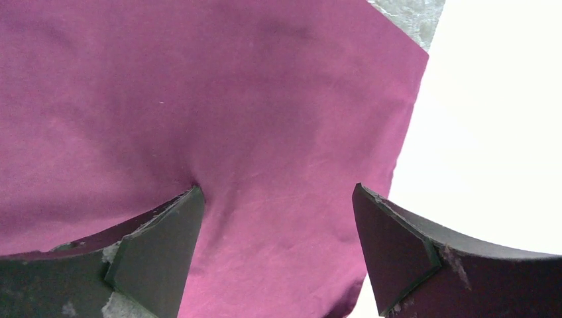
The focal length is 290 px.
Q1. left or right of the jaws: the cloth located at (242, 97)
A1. Left.

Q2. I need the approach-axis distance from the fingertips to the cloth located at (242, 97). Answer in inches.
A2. 1.5 in.

